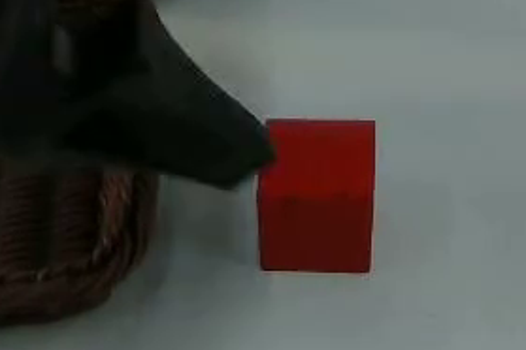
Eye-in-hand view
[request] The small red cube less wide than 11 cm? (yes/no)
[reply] Yes
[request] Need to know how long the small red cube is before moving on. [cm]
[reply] It measures roughly 6.6 cm.
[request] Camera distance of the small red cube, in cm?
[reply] The camera is 47.2 cm from the small red cube.
